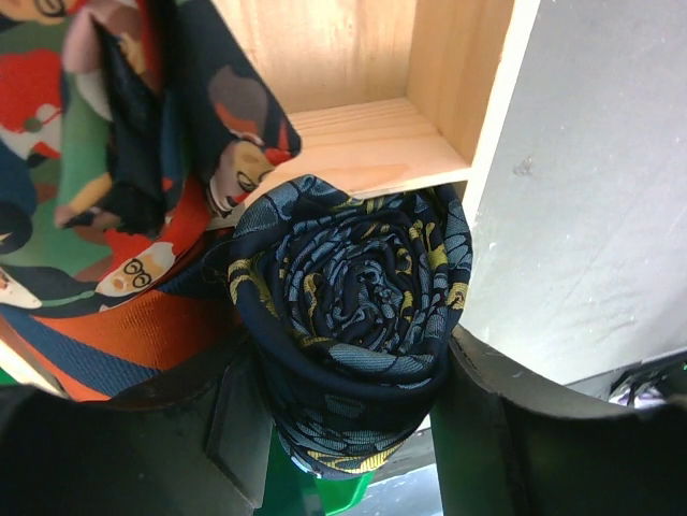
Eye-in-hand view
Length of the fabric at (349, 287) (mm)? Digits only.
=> 78
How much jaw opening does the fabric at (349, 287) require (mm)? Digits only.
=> 47
